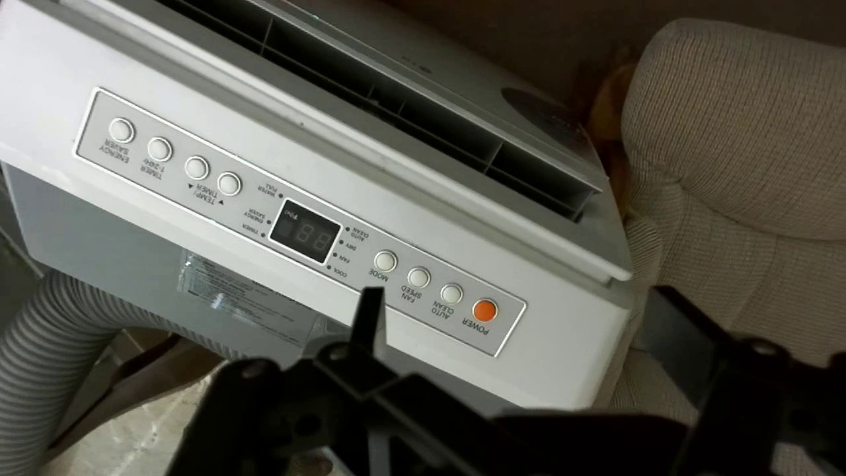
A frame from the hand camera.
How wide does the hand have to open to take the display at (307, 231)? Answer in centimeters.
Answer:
4.0 cm
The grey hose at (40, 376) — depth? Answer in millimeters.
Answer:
696 mm
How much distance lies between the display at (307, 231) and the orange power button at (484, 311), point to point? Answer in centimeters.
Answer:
13.3 cm
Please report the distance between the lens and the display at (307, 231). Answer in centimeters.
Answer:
32.5 cm
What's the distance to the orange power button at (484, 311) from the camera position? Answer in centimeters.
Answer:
33.7 cm
